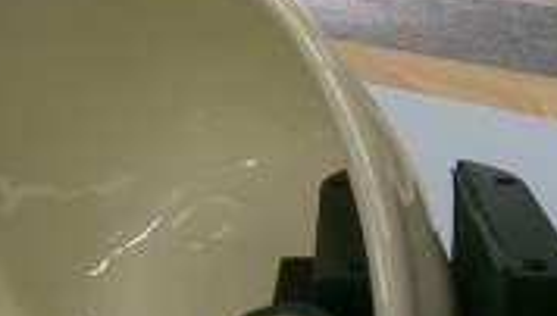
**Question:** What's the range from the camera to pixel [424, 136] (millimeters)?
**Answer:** Maybe 426 mm.

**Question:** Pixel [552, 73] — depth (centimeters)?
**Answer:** That's 150.6 cm.

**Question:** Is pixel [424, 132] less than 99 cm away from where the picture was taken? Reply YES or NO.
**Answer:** YES.

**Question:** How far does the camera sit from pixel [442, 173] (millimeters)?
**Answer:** Roughly 397 mm from the viewpoint.

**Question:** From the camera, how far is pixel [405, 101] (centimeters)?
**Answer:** The camera is 45.5 cm from pixel [405, 101].

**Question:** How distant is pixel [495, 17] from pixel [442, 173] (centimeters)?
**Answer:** About 145.6 cm apart.

